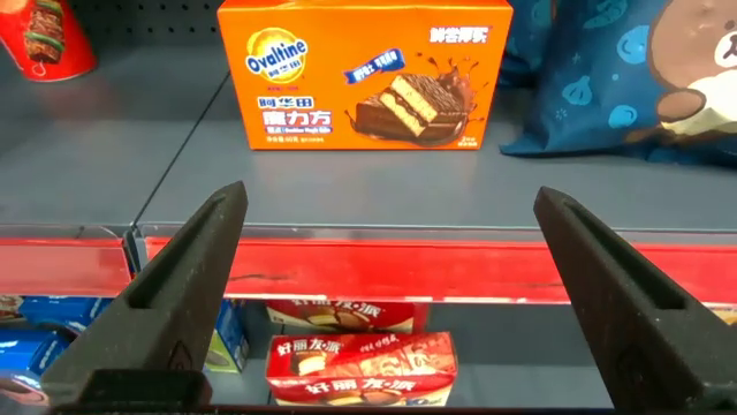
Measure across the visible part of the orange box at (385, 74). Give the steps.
Real size ≈ 17.7 cm
Opposite edges: (232, 74), (496, 74)
Size in pixels = 496 − 232 = 264 px
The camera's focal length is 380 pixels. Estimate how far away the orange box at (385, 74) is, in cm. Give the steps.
Depth = focal length × real size / size in pixels = 380 × 17.7 / 264 = 25.5 cm
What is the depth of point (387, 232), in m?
0.234
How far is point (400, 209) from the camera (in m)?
0.247
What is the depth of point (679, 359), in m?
0.066
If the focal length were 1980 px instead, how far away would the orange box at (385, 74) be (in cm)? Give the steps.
Depth = focal length × real size / size in pixels = 1980 × 17.7 / 264 = 132.8 cm
